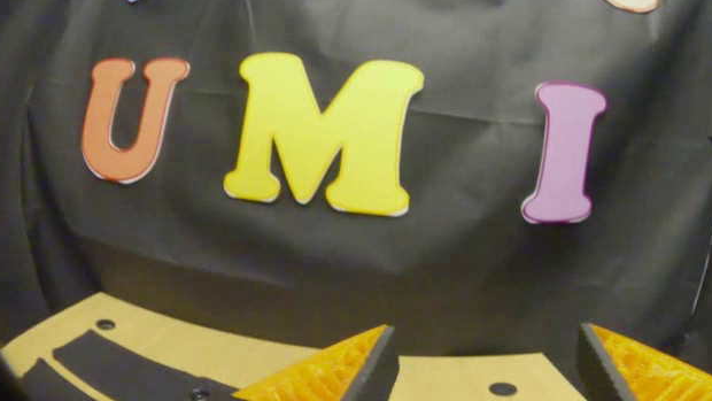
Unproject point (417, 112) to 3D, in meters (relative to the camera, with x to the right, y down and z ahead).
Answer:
(0.108, -0.185, 0.658)

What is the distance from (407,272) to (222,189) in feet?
1.36

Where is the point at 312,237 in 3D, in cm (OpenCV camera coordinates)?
(-8.6, 7.9, 71.0)

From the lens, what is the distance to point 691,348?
56.5 cm

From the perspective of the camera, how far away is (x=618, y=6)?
0.59 meters

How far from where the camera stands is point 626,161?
61.5cm

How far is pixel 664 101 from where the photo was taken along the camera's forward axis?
1.921ft

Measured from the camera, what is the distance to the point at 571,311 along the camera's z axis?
673 mm

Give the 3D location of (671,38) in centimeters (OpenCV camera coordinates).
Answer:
(71.1, -45.3, 55.2)

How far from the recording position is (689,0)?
0.53 meters

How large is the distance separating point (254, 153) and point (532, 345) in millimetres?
745

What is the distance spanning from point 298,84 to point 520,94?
0.44m

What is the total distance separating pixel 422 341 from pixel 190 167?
2.076ft

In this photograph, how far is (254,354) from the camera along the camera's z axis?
2.270 ft

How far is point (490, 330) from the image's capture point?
0.71 metres

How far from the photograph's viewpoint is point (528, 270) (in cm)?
67.5

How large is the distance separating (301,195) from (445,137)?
11.76 inches

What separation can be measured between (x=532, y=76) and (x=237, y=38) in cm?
61.8
